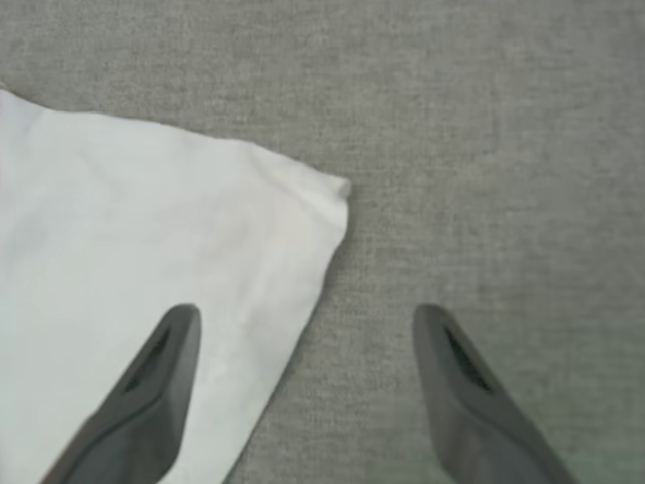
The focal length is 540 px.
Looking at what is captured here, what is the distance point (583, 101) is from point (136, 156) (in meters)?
0.123

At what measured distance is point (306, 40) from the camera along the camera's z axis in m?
0.162

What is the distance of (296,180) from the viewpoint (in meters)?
0.143

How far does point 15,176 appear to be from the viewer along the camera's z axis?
0.527ft

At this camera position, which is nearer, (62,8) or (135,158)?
(135,158)

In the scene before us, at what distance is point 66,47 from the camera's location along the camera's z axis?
7.02 inches

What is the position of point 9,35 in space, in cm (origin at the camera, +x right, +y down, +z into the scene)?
(-10.9, -7.2, 18.5)

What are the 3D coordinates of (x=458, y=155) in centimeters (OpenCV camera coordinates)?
(3.6, -2.3, 14.4)

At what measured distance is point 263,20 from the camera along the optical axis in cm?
16.7

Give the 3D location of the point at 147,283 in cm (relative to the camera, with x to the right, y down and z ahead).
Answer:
(-4.8, 1.1, 14.3)

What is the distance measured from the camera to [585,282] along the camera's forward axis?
130mm

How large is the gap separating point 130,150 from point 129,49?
38 mm

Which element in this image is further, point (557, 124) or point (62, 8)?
point (62, 8)

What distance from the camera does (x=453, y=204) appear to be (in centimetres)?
14.0

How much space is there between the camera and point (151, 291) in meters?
0.142

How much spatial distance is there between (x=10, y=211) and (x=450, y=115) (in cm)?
13.1

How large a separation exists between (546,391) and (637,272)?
1.42 inches

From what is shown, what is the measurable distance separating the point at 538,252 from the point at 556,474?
0.231 ft

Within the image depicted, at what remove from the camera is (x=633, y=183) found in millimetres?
136

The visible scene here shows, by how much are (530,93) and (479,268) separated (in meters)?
0.050

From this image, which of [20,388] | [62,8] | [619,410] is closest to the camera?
[619,410]

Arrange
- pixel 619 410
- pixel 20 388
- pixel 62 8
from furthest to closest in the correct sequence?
pixel 62 8 → pixel 20 388 → pixel 619 410

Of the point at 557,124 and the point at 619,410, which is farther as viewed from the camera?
the point at 557,124
